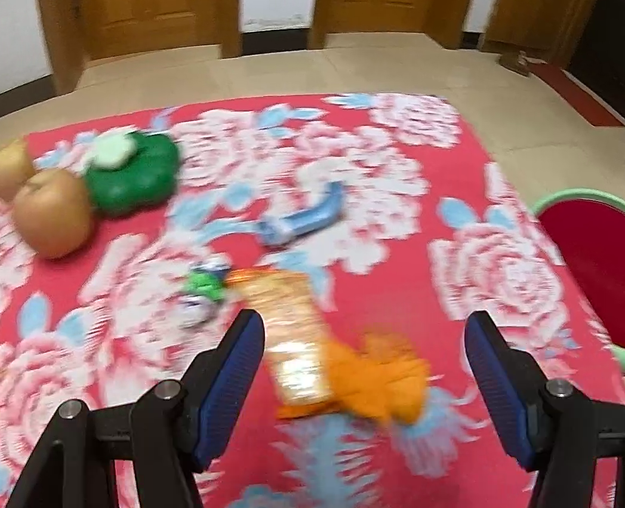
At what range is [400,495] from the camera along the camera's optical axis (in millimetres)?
168

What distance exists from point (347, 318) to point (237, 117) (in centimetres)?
24.7

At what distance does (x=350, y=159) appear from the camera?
33.0 cm

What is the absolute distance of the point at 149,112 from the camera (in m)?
0.368

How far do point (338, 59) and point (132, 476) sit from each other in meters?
1.854

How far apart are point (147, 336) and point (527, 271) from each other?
11.35 inches

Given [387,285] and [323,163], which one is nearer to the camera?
[387,285]

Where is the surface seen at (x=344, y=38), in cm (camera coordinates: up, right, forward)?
(121.3, 14.9, 181.7)

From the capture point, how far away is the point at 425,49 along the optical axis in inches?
72.16

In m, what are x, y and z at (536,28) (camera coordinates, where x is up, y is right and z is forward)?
(1.559, 1.515, 1.836)

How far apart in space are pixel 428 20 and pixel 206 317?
242.6 cm

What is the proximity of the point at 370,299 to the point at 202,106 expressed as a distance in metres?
0.285

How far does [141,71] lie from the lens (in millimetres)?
1505

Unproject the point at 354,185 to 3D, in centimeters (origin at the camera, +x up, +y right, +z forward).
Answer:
(5.9, 3.5, 30.9)

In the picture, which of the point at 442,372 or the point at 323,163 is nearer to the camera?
the point at 442,372

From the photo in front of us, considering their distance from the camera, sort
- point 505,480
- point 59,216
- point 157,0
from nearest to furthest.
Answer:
point 505,480 → point 59,216 → point 157,0

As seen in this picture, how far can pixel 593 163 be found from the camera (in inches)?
51.49

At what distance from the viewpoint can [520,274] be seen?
26.0 centimetres

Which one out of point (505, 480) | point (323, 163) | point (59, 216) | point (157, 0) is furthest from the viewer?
point (157, 0)

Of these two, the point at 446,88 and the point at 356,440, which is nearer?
the point at 356,440

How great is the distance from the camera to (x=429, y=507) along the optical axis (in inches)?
6.40

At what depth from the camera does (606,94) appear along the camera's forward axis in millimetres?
1792

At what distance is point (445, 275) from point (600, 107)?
251.5 cm
